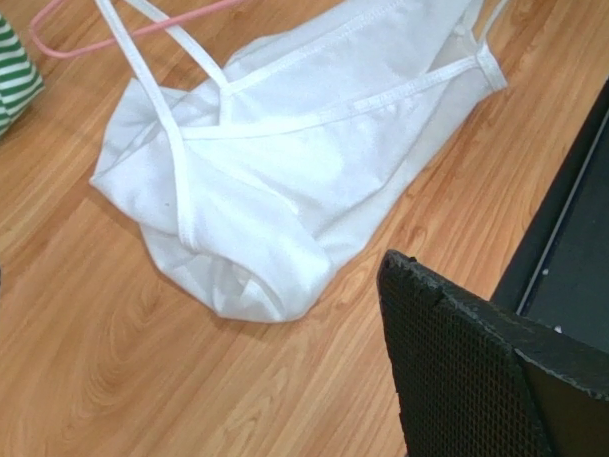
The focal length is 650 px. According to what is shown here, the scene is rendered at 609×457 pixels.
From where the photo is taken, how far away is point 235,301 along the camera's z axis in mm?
396

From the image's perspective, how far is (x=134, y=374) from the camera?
0.393 meters

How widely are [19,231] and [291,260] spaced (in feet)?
0.619

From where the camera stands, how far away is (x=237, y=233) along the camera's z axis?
38.4cm

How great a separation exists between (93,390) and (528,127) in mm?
346

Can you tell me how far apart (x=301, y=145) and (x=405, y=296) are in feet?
0.922

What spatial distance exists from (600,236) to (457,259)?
0.303 ft

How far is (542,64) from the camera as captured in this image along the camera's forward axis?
510mm

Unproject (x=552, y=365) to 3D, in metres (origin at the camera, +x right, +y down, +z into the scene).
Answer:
(0.031, 0.017, 0.091)

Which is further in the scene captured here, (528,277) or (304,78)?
(528,277)

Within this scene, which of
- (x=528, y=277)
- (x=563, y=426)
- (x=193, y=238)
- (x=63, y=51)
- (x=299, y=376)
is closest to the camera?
(x=563, y=426)

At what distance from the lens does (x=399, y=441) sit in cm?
39.4

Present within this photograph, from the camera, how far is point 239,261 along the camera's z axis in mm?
380

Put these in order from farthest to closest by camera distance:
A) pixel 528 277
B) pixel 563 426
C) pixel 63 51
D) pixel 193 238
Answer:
pixel 63 51
pixel 528 277
pixel 193 238
pixel 563 426

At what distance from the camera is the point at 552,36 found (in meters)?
0.522

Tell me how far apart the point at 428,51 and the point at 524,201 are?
0.131 meters

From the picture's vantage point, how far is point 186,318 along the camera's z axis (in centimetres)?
40.9

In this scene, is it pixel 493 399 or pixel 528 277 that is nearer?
pixel 493 399

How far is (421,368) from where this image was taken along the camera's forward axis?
0.128 meters

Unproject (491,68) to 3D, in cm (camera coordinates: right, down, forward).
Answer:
(11.7, -10.3, 43.4)

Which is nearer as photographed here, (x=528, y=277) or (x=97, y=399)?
(x=97, y=399)

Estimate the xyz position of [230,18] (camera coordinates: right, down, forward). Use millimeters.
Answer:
(-59, -168, 507)

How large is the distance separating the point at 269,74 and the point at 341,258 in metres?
0.125
